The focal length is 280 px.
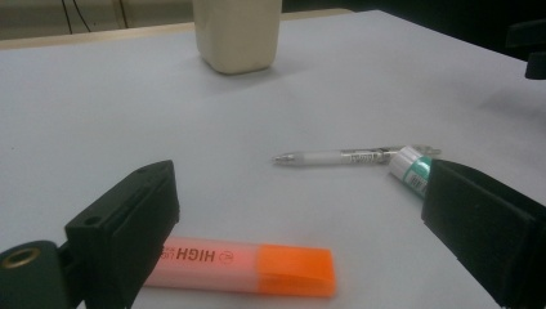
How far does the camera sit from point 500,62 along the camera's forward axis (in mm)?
455

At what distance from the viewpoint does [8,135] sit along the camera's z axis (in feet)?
0.709

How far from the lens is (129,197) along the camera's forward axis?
0.069m

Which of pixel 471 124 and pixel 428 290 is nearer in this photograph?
pixel 428 290

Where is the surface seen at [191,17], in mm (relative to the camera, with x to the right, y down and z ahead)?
(-439, -736, 1488)

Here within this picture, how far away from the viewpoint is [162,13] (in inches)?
54.68

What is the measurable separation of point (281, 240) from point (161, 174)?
10.8cm

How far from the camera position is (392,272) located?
0.537ft

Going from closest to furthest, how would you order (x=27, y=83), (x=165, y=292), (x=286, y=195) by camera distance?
(x=165, y=292) < (x=286, y=195) < (x=27, y=83)

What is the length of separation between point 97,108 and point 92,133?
3.7 centimetres

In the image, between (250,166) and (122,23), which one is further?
(122,23)

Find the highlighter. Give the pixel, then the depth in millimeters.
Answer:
(249,267), 143 millimeters

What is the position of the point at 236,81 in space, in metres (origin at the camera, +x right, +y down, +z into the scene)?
(-0.042, -0.083, 0.316)

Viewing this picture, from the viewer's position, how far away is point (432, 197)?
3.43 inches

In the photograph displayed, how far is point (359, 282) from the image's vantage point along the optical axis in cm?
15.7

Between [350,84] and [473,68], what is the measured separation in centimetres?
22.8

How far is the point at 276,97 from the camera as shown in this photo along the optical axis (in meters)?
0.299

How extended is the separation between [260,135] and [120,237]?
0.192m
